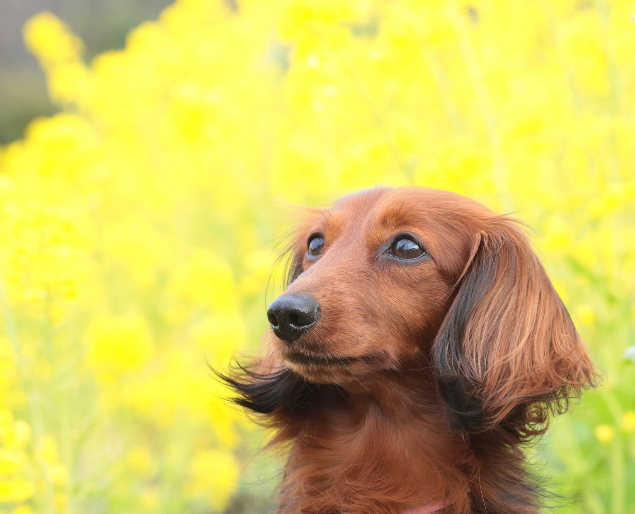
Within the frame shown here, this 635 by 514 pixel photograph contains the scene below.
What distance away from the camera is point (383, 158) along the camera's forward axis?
12.6ft

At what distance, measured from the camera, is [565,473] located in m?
3.15

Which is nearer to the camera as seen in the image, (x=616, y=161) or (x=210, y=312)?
(x=616, y=161)

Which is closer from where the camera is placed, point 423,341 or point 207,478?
point 423,341

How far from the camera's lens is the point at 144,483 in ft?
14.7

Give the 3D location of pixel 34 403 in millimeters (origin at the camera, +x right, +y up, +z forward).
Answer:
(-1126, -584, 2609)

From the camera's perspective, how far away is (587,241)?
3.51 m

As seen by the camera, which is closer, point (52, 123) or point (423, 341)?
point (423, 341)

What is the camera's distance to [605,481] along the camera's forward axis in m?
2.96

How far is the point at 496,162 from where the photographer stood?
3133 mm

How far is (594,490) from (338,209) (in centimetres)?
175

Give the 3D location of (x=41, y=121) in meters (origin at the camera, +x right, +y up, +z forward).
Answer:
(-3.83, 1.88, 9.10)

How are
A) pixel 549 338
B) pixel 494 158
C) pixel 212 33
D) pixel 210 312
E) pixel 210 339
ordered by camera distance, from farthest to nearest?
pixel 212 33
pixel 210 312
pixel 210 339
pixel 494 158
pixel 549 338

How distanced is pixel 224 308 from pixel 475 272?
105 inches

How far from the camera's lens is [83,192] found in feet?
17.6

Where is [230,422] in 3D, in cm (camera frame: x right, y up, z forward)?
(-54, -102, 405)

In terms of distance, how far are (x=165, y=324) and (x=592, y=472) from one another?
3740 millimetres

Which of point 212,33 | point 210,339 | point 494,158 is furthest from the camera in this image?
point 212,33

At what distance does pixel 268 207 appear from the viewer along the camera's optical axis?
4348mm

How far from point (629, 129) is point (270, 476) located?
7.94ft

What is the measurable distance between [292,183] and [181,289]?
148cm

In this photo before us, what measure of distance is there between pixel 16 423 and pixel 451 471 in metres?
1.55

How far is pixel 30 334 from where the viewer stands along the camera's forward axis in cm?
353
